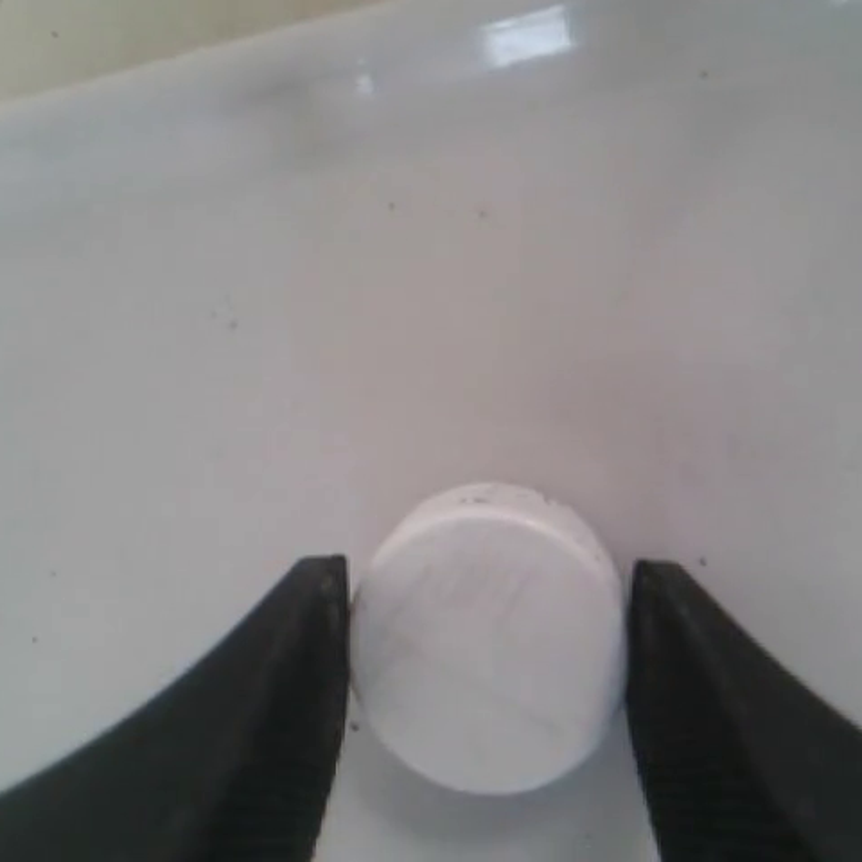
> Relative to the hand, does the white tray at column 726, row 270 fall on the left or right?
right
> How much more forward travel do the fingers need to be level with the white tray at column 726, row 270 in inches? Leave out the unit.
1.0
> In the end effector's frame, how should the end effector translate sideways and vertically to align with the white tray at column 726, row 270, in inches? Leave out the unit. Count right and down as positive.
1.3, -1.7
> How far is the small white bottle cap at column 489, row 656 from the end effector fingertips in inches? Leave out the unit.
0.6
